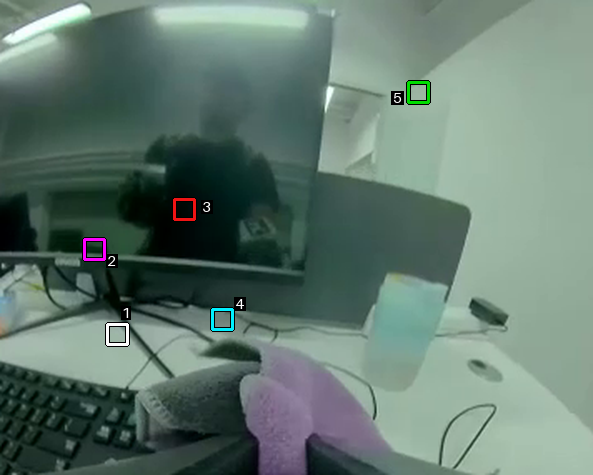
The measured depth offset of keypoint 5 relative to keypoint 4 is 83.5 inches.
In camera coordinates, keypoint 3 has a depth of 11.5 inches.
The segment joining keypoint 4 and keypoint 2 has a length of 9.1 inches.
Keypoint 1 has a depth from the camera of 12.3 inches.
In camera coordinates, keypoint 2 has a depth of 11.0 inches.
